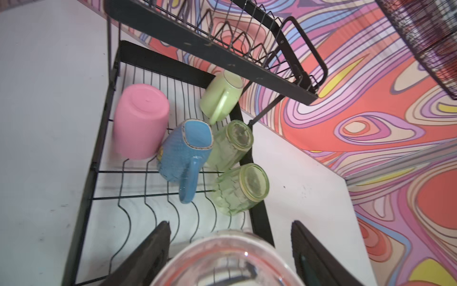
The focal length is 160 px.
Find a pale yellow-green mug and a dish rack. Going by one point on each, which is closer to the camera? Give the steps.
Pale yellow-green mug: at (222, 93), depth ≈ 35.6 cm
Dish rack: at (129, 199), depth ≈ 24.8 cm
Comparison: 24.8 < 35.6
Closer: dish rack
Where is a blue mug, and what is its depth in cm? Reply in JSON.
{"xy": [183, 154], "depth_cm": 23.0}
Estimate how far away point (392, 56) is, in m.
0.41
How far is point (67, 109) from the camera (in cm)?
27.6
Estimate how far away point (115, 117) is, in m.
0.22
